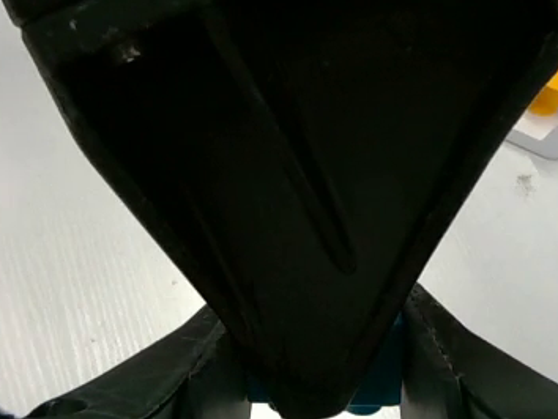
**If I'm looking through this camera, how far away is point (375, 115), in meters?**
0.085 meters

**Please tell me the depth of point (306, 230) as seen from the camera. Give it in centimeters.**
9.5 centimeters

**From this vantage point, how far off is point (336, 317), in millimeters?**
104 millimeters

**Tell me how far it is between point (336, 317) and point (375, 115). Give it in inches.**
1.4 inches

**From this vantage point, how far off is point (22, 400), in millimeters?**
322 millimeters

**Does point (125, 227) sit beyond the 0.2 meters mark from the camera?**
yes

